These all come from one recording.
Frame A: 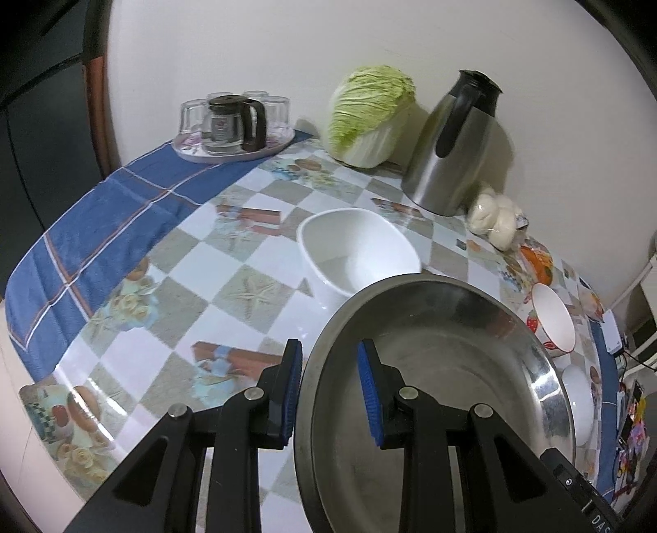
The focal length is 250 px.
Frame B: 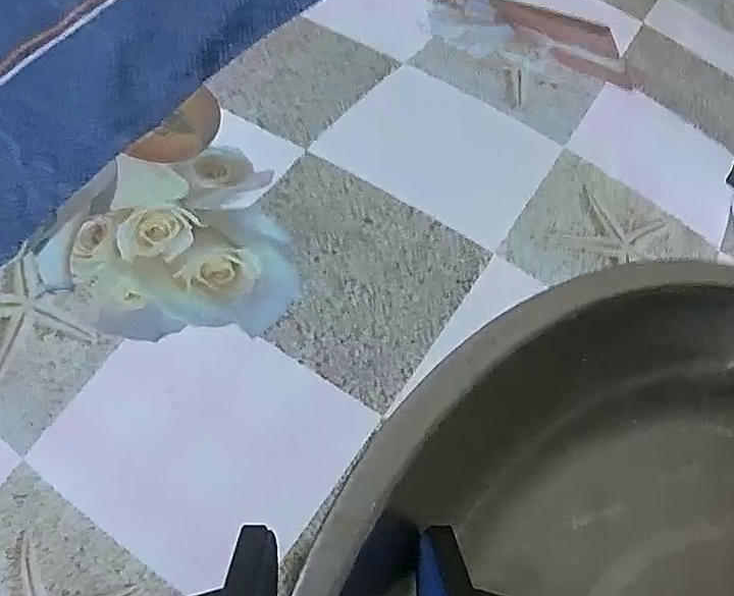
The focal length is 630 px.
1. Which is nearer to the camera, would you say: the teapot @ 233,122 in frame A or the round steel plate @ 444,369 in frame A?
round steel plate
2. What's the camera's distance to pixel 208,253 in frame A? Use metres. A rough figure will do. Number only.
0.27
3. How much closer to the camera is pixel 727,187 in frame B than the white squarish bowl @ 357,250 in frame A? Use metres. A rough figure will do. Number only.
0.08
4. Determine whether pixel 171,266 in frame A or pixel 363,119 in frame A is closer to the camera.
pixel 171,266 in frame A
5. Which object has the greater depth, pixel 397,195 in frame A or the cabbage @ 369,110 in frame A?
pixel 397,195 in frame A
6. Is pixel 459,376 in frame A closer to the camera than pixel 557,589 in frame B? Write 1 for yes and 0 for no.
0
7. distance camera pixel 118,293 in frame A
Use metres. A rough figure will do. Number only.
0.21
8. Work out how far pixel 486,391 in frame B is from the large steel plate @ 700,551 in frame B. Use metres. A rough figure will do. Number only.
0.08
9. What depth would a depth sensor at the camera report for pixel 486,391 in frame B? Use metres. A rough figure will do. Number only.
0.12
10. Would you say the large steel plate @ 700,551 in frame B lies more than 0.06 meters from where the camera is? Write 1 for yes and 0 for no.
1
